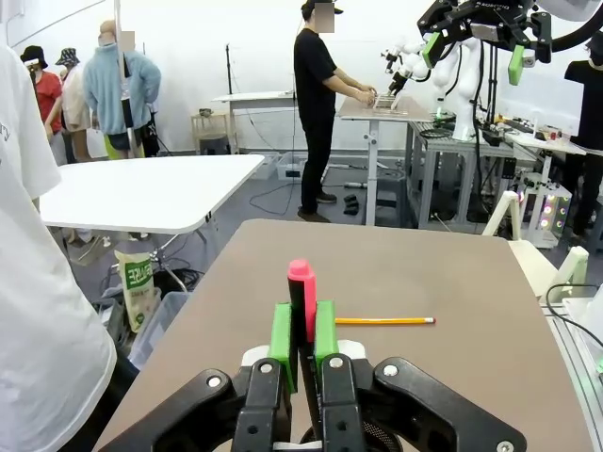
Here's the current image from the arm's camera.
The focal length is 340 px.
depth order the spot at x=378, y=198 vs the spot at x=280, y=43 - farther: the spot at x=280, y=43
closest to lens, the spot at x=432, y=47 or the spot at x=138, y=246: the spot at x=432, y=47
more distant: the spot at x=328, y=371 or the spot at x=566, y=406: the spot at x=566, y=406
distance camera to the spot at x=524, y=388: 35.1 centimetres
